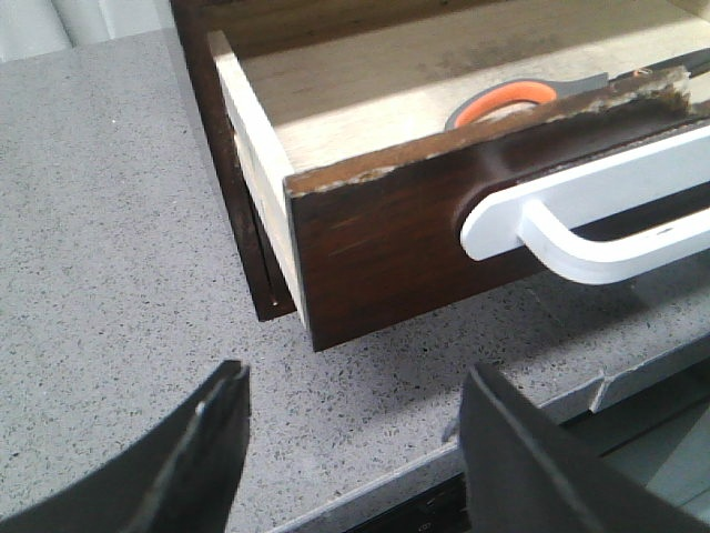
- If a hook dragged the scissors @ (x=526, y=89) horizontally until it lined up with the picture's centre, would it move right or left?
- Left
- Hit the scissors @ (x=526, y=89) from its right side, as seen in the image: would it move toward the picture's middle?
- Yes
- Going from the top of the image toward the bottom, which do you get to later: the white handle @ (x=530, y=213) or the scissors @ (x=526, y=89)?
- The white handle
